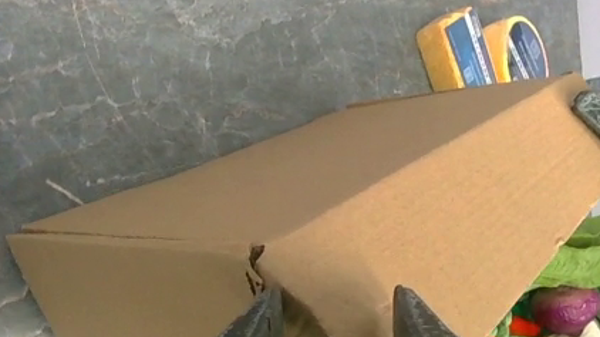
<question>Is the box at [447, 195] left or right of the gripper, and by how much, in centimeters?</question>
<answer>right: 3.9 centimeters</answer>
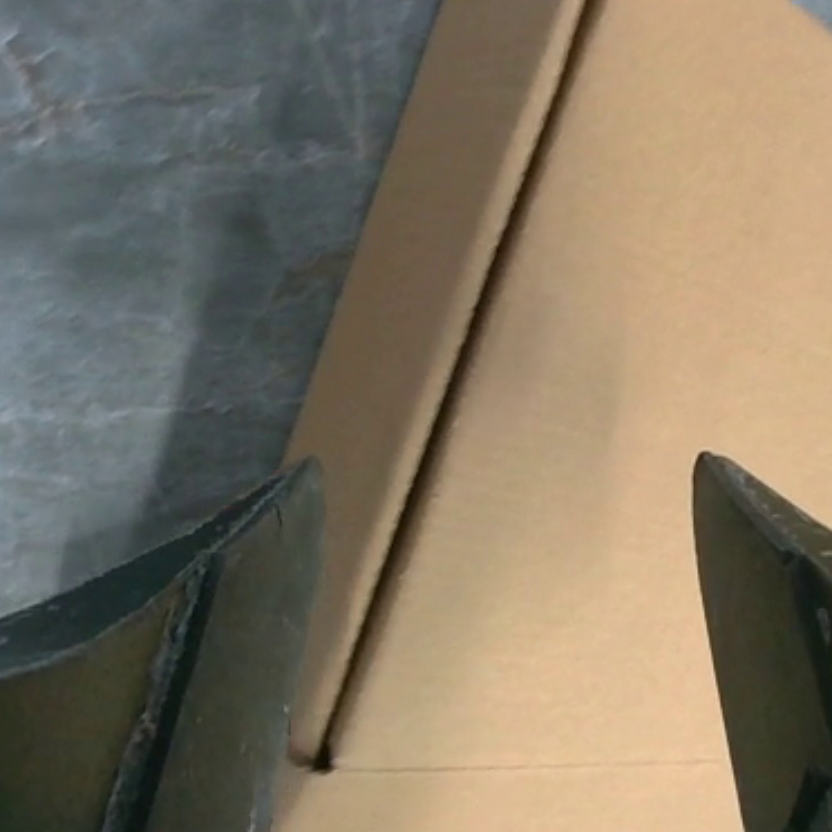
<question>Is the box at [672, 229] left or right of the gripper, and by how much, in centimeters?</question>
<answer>right: 3.5 centimeters</answer>
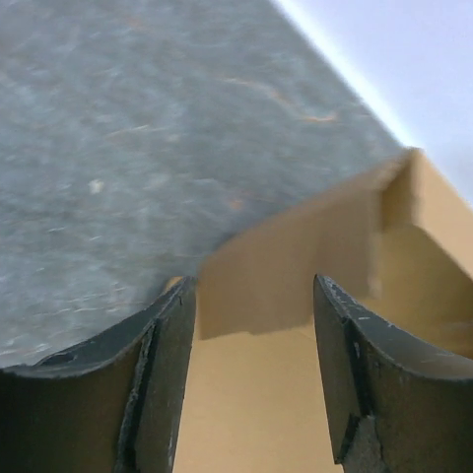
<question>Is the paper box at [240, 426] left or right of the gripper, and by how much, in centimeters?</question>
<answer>left: 1.3 centimeters</answer>
